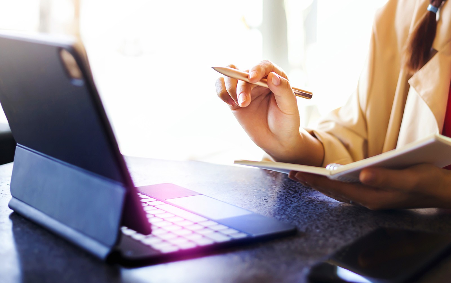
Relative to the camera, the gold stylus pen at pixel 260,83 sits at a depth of 79 centimeters.
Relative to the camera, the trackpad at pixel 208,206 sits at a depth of 65 centimeters.
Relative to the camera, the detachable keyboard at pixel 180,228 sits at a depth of 57 centimeters.
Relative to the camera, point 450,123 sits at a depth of 97 centimeters.
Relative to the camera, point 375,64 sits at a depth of 109 centimeters.
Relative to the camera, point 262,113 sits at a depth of 89 centimeters.
